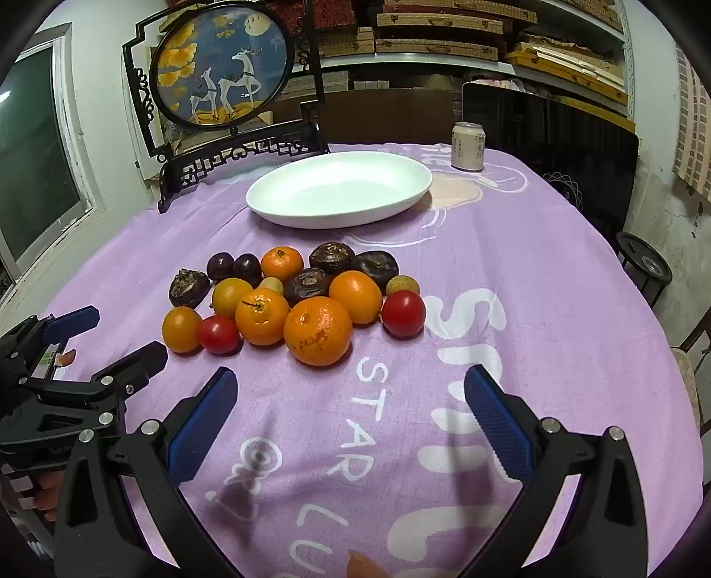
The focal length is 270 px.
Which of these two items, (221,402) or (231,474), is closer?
(221,402)

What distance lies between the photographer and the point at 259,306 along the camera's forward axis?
17.4cm

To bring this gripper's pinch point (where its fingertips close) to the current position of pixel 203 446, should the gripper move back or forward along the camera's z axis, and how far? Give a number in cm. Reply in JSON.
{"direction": "back", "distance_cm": 6.1}

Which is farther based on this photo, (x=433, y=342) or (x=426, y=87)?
(x=426, y=87)

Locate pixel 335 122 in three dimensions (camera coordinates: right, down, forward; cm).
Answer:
(-7.5, -76.0, 107.3)

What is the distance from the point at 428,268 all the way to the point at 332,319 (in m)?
0.117

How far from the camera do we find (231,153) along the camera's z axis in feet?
1.661

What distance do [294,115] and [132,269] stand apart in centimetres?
108.6

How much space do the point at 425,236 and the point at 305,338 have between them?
18.2cm

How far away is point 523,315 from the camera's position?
0.604 ft

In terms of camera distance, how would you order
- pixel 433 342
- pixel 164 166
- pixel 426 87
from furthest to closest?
pixel 426 87, pixel 164 166, pixel 433 342

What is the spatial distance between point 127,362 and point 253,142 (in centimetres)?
55.0

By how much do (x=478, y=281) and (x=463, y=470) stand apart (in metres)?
0.155

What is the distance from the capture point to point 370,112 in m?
1.013

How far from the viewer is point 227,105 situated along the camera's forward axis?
427 millimetres

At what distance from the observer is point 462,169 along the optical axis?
44.9cm

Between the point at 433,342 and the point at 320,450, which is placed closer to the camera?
the point at 320,450

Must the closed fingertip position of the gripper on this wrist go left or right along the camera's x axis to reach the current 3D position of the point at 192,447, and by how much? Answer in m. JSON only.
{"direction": "left", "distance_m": 0.049}

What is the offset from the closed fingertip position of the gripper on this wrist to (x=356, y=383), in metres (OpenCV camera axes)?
(0.002, 0.022, 0.037)

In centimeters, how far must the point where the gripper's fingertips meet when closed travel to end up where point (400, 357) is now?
5.7

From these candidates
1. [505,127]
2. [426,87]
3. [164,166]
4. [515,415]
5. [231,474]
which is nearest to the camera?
[515,415]

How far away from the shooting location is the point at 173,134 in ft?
3.832

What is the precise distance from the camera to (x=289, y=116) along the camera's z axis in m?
1.059

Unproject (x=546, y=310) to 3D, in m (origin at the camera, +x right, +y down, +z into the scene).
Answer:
(0.161, 0.016, 0.184)

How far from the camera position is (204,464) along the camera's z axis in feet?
0.406

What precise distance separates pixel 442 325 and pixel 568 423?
0.389 feet

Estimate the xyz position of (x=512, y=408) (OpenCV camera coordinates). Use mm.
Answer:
(52, 38, 71)
